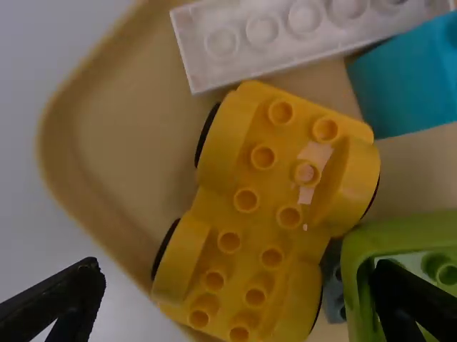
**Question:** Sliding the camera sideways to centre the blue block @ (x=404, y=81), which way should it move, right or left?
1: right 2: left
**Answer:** 1

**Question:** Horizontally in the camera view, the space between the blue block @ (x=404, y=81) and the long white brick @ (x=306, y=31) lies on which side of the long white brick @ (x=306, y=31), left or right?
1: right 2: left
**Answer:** 1

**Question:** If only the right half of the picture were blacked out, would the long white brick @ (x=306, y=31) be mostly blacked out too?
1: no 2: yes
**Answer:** 2

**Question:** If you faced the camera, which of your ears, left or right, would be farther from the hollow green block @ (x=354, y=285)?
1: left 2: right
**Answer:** 2

